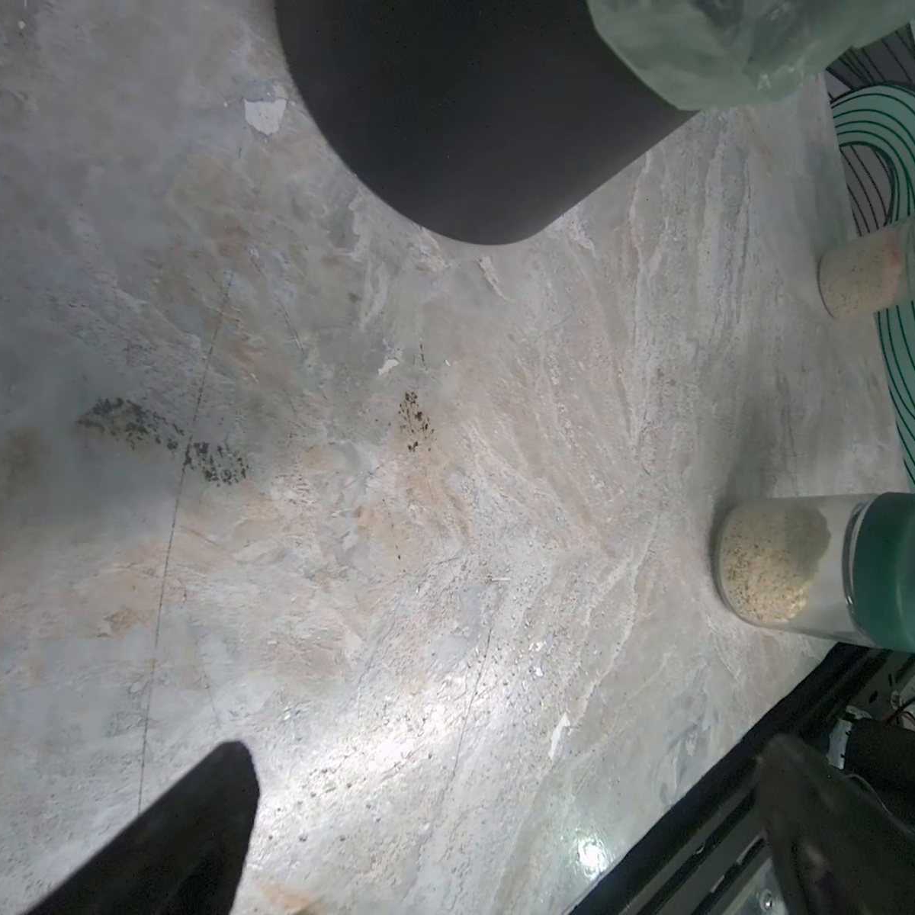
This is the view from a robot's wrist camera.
| jaw alignment to the black bin at (481, 117) | 10 mm to the left, 111 mm up |
| TCP to the black bin at (481, 117) along tool axis | 167 mm |
